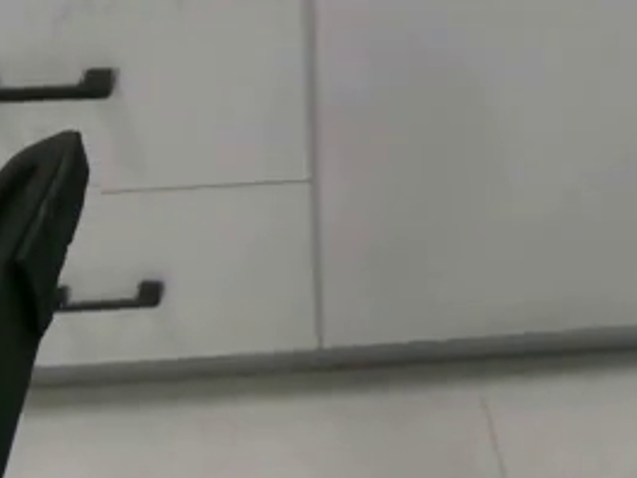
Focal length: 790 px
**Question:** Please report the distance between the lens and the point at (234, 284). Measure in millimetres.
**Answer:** Around 694 mm

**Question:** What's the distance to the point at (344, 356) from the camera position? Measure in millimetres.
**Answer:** Around 848 mm

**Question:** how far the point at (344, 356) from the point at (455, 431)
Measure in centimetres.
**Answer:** Around 13.7 cm

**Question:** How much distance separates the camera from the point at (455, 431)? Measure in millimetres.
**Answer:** Around 819 mm

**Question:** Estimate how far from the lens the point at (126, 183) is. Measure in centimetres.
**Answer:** Around 61.1 cm

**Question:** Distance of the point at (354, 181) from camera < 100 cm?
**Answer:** Yes

